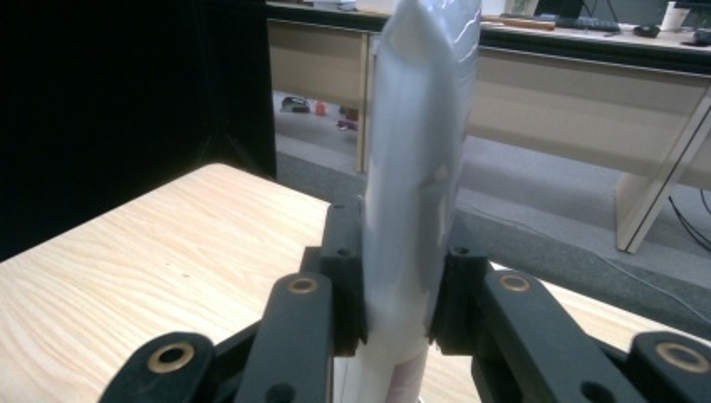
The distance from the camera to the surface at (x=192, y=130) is four feet.
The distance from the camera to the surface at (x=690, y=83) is three feet.
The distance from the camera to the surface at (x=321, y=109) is eight feet.
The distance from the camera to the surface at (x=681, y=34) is four feet.
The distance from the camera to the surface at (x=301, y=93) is six feet.
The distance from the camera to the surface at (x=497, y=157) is seven feet.
